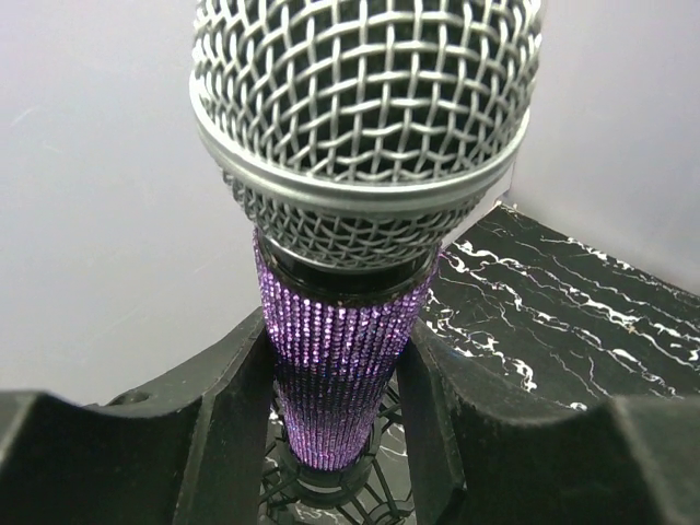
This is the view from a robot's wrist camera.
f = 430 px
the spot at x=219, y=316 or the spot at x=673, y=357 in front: spot at x=219, y=316
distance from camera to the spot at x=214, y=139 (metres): 0.06
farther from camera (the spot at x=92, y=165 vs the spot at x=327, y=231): spot at x=92, y=165
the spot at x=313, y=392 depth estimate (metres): 0.12
